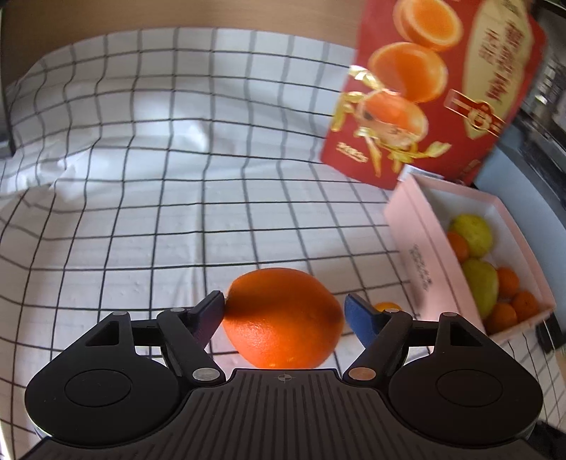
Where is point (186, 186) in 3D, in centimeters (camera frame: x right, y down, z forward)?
(-11.1, -5.4, 28.7)

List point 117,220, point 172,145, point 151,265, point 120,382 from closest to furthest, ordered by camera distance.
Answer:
point 120,382 → point 151,265 → point 117,220 → point 172,145

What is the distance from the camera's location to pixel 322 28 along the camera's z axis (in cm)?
26.0

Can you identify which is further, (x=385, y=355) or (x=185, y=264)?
(x=185, y=264)

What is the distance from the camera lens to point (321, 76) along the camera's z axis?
1.024ft

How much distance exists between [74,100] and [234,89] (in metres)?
0.209

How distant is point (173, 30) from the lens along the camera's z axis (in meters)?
0.228

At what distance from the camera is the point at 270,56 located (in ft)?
0.920

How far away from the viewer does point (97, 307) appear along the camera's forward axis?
177mm

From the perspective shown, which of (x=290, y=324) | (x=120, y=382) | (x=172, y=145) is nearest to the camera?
(x=120, y=382)

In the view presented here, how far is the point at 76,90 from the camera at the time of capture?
20.7 centimetres

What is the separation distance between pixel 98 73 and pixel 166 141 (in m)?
0.151

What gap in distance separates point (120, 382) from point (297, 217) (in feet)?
0.823

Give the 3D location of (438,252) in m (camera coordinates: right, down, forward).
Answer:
(0.144, 0.017, 0.216)

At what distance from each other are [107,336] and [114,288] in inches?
5.75

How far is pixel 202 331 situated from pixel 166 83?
285 mm

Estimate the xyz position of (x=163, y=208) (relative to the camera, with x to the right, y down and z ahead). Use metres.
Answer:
(-0.127, -0.026, 0.259)

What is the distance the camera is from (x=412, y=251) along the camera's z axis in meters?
0.255

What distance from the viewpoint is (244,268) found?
234mm

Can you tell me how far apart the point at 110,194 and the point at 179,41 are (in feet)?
0.657

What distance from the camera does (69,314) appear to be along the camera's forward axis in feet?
0.539

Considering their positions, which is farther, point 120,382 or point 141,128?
point 141,128

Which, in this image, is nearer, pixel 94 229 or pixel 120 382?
pixel 120 382
